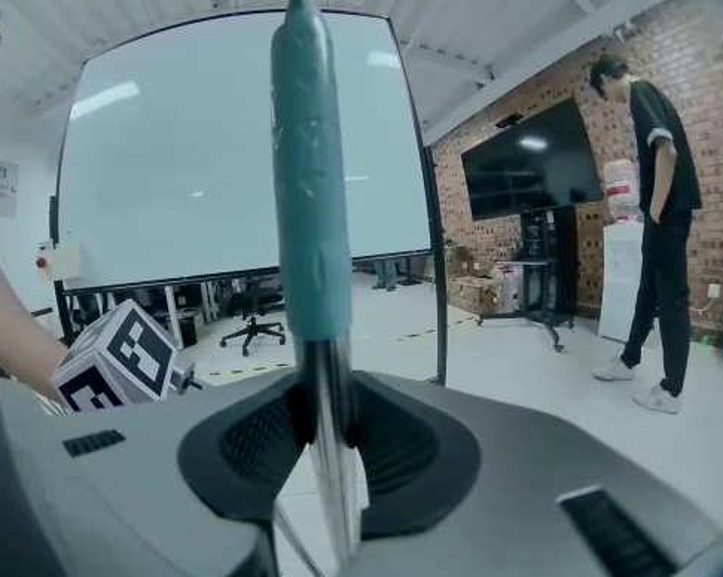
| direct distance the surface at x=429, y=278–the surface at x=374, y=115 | 3547 millimeters |
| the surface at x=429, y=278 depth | 3870 millimeters |
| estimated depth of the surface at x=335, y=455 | 99 millimeters |
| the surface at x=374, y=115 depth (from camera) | 524 millimeters |
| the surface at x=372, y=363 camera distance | 1581 millimeters |
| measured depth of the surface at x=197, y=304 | 2742 millimeters |
